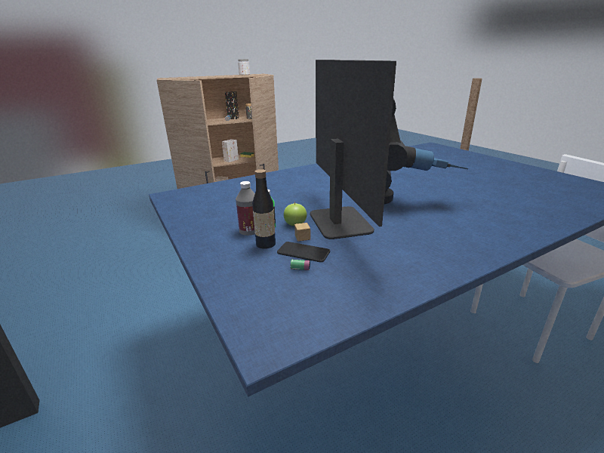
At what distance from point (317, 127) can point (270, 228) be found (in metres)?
0.503

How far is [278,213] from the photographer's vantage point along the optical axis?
4.186 ft

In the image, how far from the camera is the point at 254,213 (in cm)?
100.7

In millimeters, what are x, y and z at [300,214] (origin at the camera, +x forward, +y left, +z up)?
(1136, 6, 38)

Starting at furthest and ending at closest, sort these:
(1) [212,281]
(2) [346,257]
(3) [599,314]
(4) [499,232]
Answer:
(3) [599,314]
(4) [499,232]
(2) [346,257]
(1) [212,281]

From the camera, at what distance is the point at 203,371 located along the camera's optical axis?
1.633 metres

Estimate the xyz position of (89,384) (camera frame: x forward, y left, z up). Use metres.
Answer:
(1.583, 0.964, -0.718)

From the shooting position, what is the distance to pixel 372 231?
1.110 metres

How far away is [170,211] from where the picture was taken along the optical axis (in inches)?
51.87

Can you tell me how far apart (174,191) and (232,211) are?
0.377 m

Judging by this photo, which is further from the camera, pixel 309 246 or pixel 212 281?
pixel 309 246

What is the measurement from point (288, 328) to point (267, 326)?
0.046 m

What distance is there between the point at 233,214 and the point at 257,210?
0.312m

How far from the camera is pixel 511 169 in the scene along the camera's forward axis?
1.684 meters

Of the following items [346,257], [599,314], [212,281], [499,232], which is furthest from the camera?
[599,314]

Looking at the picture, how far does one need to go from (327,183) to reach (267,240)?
0.612 meters

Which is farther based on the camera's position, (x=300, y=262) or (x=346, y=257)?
(x=346, y=257)

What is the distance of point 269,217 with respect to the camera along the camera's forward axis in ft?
3.296

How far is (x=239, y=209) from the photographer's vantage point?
42.94 inches

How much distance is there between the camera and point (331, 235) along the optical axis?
1.090 metres

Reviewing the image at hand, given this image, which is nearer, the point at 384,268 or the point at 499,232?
the point at 384,268

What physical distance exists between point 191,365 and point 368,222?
1128 millimetres

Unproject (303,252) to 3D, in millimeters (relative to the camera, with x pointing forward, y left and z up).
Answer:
(1001, -5, -75)
